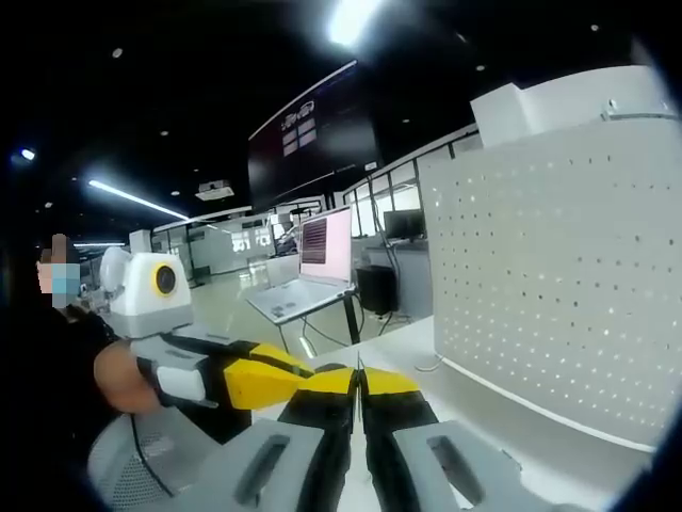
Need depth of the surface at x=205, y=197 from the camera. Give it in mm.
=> 4396
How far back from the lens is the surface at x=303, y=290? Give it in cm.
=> 73.0
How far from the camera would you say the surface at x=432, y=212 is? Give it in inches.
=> 14.5
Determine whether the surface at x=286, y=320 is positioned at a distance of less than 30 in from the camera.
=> yes
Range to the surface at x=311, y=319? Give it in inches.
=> 112.0
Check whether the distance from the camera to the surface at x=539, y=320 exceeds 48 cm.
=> no
